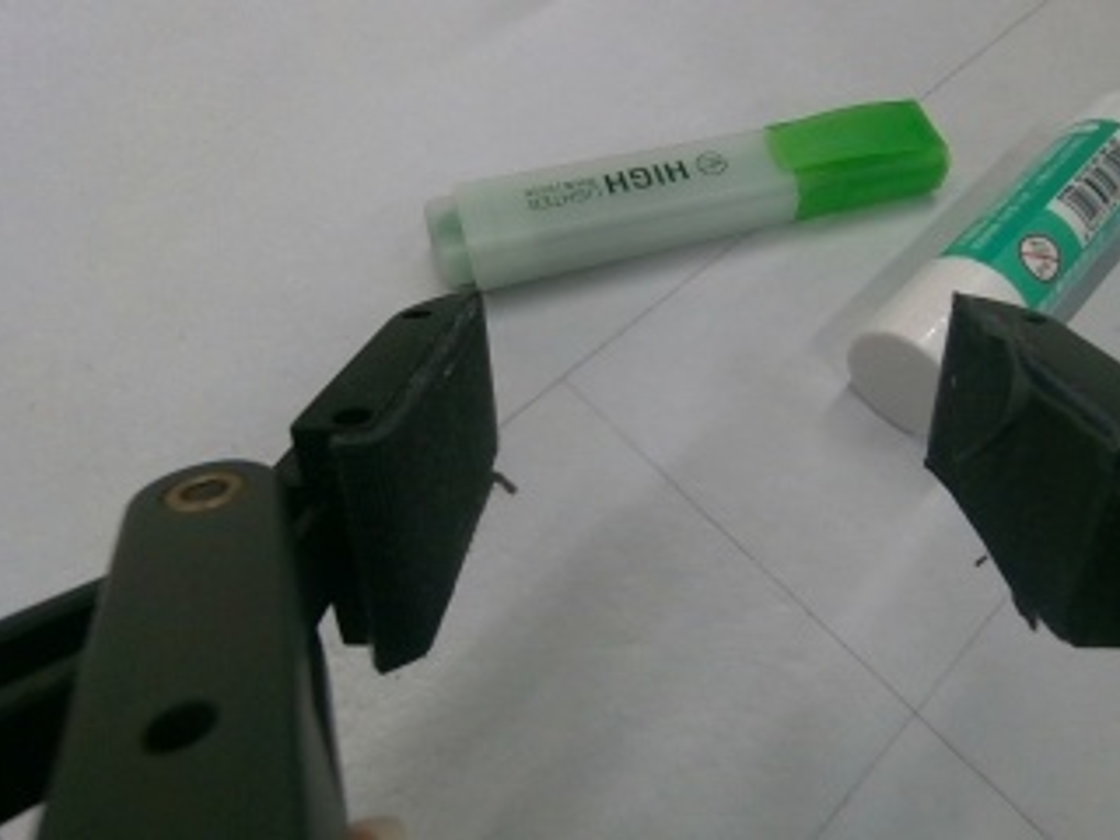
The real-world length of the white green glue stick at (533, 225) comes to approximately 11.9 cm.
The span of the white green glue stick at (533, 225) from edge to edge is 2.2 cm.
